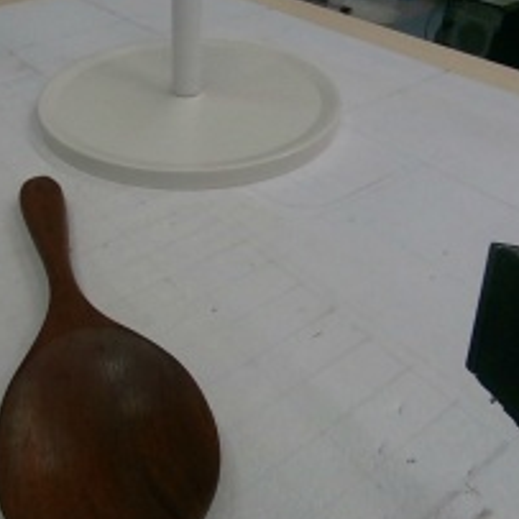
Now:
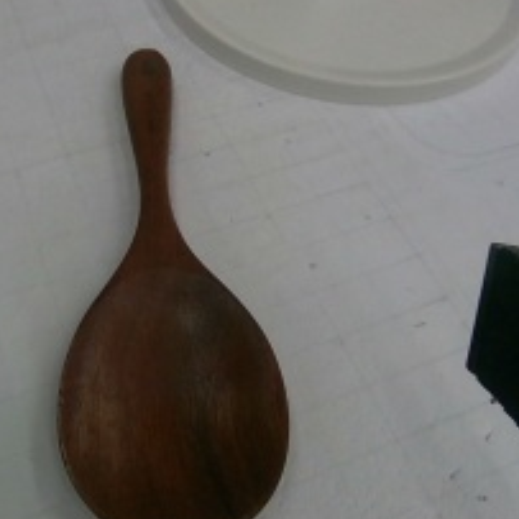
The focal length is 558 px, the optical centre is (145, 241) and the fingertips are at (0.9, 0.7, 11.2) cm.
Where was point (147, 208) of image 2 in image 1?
[56, 287]
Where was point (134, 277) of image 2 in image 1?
[51, 343]
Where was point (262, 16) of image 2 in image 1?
[131, 139]
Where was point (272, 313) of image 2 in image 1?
[186, 354]
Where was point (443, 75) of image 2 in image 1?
[284, 153]
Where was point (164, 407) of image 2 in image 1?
[100, 451]
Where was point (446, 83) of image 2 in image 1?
[289, 157]
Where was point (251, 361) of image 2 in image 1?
[175, 394]
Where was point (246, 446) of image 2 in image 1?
[185, 465]
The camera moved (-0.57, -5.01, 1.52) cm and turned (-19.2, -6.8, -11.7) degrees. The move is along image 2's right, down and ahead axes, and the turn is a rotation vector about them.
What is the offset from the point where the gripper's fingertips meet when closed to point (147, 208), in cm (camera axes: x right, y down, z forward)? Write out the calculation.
Same point in image 1: (56, 287)
Lens distortion: small
With the camera's turn undone = (56, 287) rotated by (19.2, 6.8, 11.7) degrees = (133, 86)
Shift in y = 86 - 208 = -122 px
Pixels from centre = 86 - 241 = -155 px
Depth = (focal length * move down - pixels from centre * move ahead) / shift = (558 * (-5.01) - (-155) * 1.52) / (-122) = (-2795.58 - (-235.6)) / (-122) = -2559.98 / (-122) = 21.0 cm
Right of the camera = (x - centre x) * depth / focal length = (147 - 145) * 21.0 / 558 = 0.1 cm
Down from the camera = (y - centre y) * depth / focal length = (208 - 241) * 21.0 / 558 = -1.2 cm
From the fingertips = (right, down, depth) - fingertips = (0.1, -1.2, 21.0) - (0.9, 0.7, 11.2) = (-0.8, -1.9, 9.8) cm
Between the fingers? no
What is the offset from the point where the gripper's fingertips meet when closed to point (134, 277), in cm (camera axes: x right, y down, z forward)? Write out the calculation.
Same point in image 1: (51, 343)
Lens distortion: small
With the camera's turn undone = (51, 343) rotated by (19.2, 6.8, 11.7) degrees = (119, 141)
Shift in y = 141 - 277 = -136 px
Pixels from centre = 141 - 241 = -100 px
Depth = (focal length * move down - pixels from centre * move ahead) / shift = (558 * (-5.01) - (-100) * 1.52) / (-136) = (-2795.58 - (-152)) / (-136) = -2643.58 / (-136) = 19.4 cm
Right of the camera = (x - centre x) * depth / focal length = (134 - 145) * 19.4 / 558 = -0.4 cm
Down from the camera = (y - centre y) * depth / focal length = (277 - 241) * 19.4 / 558 = 1.3 cm
From the fingertips = (right, down, depth) - fingertips = (-0.4, 1.3, 19.4) - (0.9, 0.7, 11.2) = (-1.3, 0.6, 8.2) cm
Between the fingers? no
